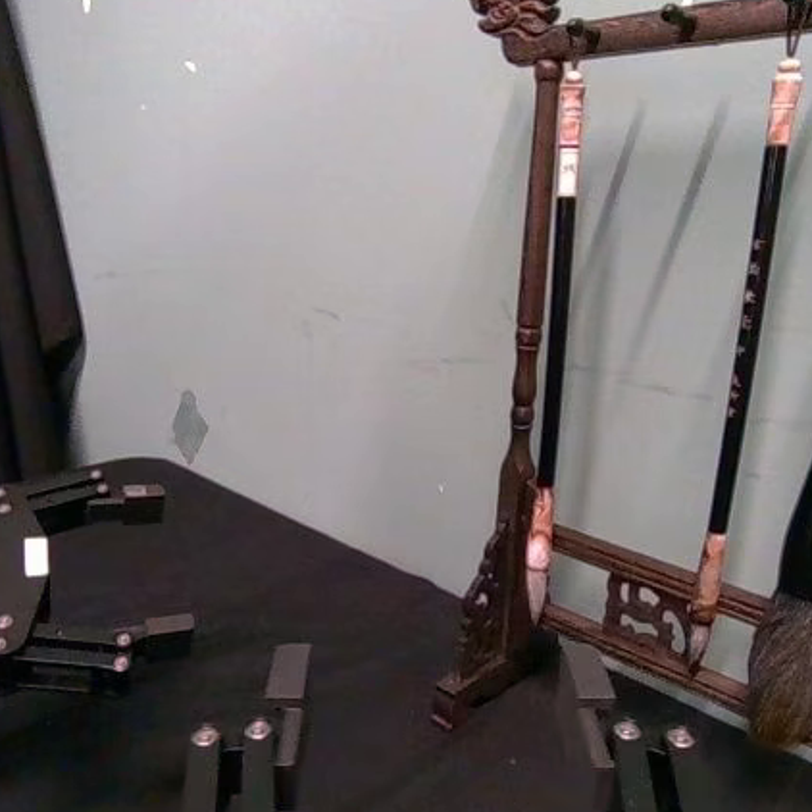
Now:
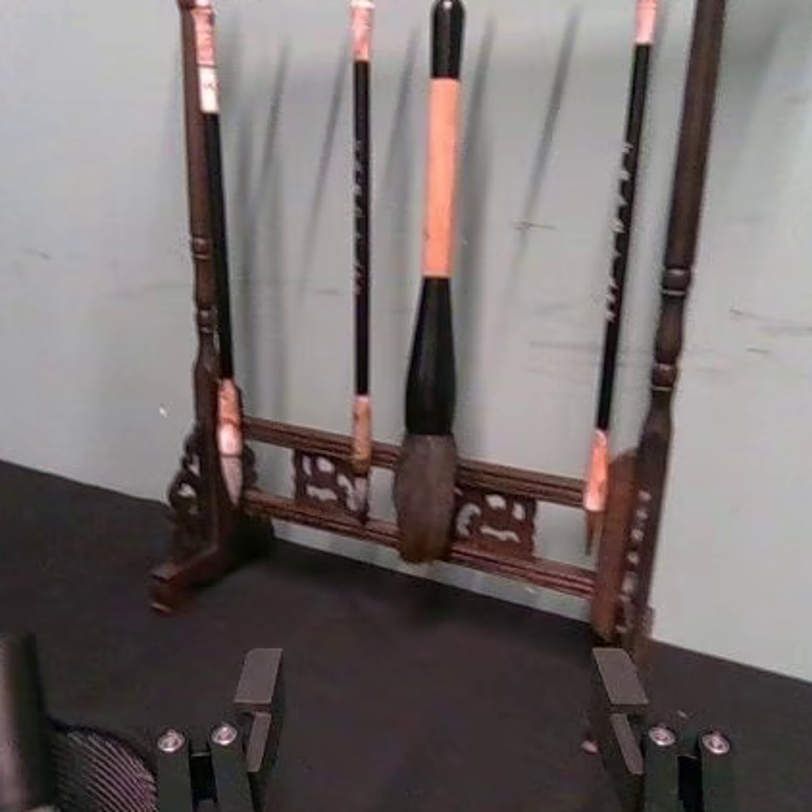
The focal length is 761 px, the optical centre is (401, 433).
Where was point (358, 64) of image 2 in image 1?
[775, 149]
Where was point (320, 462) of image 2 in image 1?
[642, 592]
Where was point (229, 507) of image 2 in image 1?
[527, 623]
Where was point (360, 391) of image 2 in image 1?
[717, 528]
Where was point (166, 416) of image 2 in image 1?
[442, 492]
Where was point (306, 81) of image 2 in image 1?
[661, 154]
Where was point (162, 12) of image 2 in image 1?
[495, 72]
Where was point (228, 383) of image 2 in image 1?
[546, 492]
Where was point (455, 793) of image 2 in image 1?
out of view
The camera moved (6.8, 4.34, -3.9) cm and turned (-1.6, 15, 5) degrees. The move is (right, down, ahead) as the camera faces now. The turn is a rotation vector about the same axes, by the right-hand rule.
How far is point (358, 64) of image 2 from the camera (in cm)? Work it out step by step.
Same point in image 1: (775, 149)
Lens distortion: small
Corrected for the turn = (775, 149) rotated by (1.6, -15, -5) degrees = (530, 128)
Disparity in x = 530 - 358 = 172 px
Pixels from centre = 530 - 401 = 129 px
Depth = (focal length × move right - pixels from centre × move ahead) / disparity = (761 × 6.8 - 129 × (-3.9)) / 172 = (5174.8 - (-503.1)) / 172 = 5677.9 / 172 = 33.0 cm
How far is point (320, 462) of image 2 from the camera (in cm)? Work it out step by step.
Same point in image 1: (642, 592)
Lens distortion: small
Corrected for the turn = (642, 592) rotated by (1.6, -15, -5) degrees = (446, 551)
Disparity in x = 446 - 320 = 126 px
Pixels from centre = 446 - 401 = 45 px
Depth = (focal length × move right - pixels from centre × move ahead) / disparity = (761 × 6.8 - 45 × (-3.9)) / 126 = (5174.8 - (-175.5)) / 126 = 5350.3 / 126 = 42.5 cm
